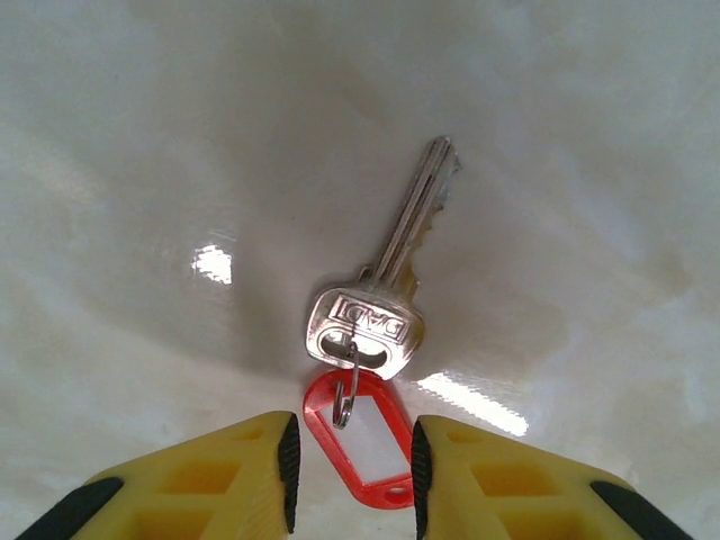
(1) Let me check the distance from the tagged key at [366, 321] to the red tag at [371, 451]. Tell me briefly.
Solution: Around 4.1cm, point to point.
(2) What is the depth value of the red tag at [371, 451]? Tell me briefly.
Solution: The red tag at [371, 451] sits about 11.3cm away.
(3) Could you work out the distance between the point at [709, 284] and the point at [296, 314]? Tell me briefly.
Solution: ~8.7cm
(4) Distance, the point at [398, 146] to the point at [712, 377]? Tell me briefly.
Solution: It's about 9.1cm.
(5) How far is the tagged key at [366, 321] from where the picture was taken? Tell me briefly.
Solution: 9.4cm or so.
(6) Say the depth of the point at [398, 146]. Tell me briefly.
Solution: That's 8.1cm.
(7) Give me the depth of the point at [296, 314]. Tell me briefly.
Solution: Maybe 9.6cm.
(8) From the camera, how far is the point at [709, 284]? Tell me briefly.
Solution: Roughly 9.1cm from the viewpoint.
